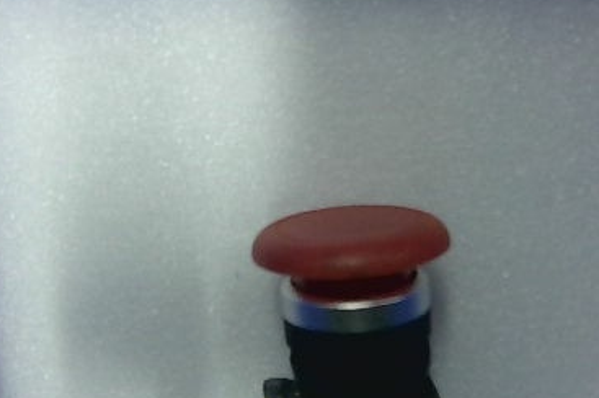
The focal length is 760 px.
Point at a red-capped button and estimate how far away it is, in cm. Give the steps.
Location: (369, 247)
Edges: (253, 252), (443, 252)
Apparent span = 443 - 253 = 190 px
True span ~ 3.5 cm
Distance from the camera = focal length * true span / apparent span = 760 * 3.5 / 190 = 14.0 cm
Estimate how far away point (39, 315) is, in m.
0.171
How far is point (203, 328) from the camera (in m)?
0.172
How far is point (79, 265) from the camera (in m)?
0.169
